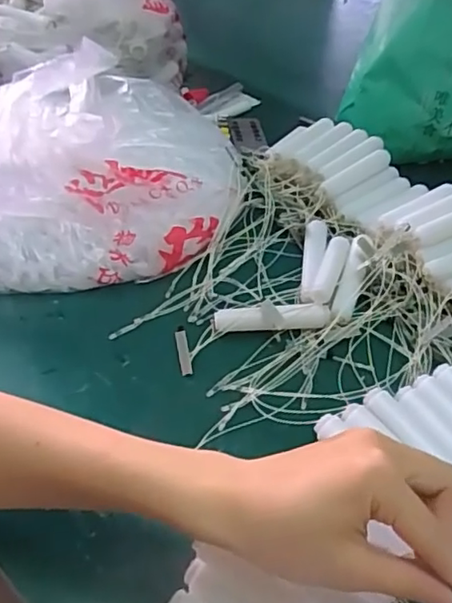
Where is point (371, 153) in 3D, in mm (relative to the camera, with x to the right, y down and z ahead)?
(147, -150, 589)

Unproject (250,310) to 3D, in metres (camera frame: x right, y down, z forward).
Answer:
(0.019, 0.007, 0.465)

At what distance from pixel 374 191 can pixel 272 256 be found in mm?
125

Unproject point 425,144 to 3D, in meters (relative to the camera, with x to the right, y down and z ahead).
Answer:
(0.216, -0.170, 0.628)

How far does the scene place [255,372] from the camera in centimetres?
44.2

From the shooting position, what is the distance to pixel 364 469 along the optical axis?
0.26 m

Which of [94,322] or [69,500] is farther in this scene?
[94,322]

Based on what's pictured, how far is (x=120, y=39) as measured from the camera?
0.68 m

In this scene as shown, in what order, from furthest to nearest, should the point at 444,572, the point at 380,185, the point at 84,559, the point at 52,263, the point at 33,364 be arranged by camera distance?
the point at 380,185
the point at 52,263
the point at 33,364
the point at 84,559
the point at 444,572

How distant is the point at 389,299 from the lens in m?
0.48

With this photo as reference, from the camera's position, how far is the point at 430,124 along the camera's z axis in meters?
0.61

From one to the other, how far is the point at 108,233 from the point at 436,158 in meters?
0.38

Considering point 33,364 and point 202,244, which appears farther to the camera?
point 202,244

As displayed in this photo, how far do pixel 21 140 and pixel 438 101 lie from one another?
0.41 meters

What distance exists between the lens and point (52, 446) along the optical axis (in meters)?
0.30

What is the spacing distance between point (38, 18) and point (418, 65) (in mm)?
419

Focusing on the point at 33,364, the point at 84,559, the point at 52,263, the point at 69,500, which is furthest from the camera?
the point at 52,263

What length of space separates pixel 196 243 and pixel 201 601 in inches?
12.02

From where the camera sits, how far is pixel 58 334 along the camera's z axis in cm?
47.7

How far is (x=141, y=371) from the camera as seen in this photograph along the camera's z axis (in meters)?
0.44

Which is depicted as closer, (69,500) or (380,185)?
(69,500)

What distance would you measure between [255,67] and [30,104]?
86.1 centimetres

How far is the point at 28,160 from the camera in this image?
1.745 feet
